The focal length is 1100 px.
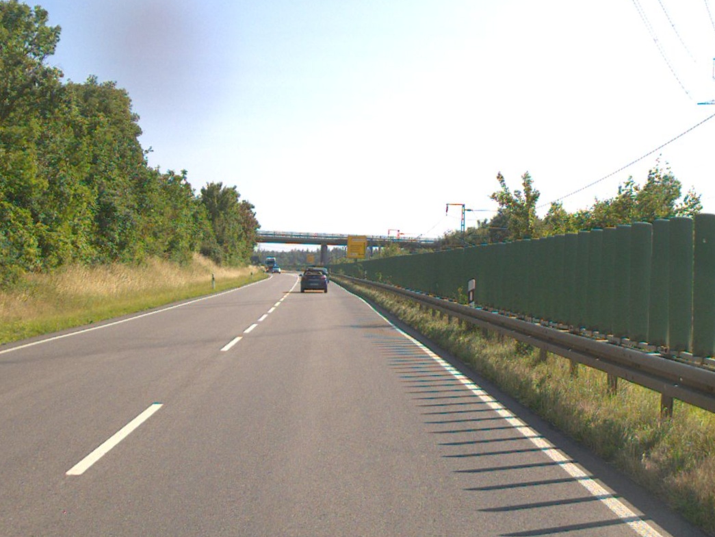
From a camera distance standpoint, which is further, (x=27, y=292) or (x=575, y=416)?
(x=27, y=292)

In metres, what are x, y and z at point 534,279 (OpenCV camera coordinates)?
(2.81, 0.16, 17.60)

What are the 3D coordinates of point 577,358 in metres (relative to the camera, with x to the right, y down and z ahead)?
(2.60, 1.01, 13.07)

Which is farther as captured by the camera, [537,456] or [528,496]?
[537,456]

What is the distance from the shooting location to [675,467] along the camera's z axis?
320 inches

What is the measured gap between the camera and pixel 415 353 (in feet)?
64.9

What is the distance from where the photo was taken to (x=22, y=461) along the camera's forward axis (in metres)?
8.61

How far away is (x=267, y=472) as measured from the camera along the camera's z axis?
8236 mm

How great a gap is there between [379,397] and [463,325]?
1369 centimetres

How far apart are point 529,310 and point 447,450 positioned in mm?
8420

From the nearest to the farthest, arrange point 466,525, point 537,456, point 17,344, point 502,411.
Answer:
point 466,525, point 537,456, point 502,411, point 17,344

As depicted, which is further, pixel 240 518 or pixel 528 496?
pixel 528 496

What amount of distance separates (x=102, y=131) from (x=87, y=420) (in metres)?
43.8

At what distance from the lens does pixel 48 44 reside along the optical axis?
4305 centimetres

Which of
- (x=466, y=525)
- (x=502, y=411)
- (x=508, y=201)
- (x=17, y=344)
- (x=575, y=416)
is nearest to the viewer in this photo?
(x=466, y=525)

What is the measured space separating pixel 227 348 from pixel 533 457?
487 inches

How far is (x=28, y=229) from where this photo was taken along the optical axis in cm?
3680

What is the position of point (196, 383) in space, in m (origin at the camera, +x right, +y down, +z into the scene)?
(-2.11, 1.43, 14.42)

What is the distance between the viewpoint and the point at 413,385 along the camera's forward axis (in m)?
14.4

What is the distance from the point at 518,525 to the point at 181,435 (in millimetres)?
4264

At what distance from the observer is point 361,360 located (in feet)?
60.2

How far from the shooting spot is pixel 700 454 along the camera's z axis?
8.49 m

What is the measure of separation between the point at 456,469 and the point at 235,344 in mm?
13874
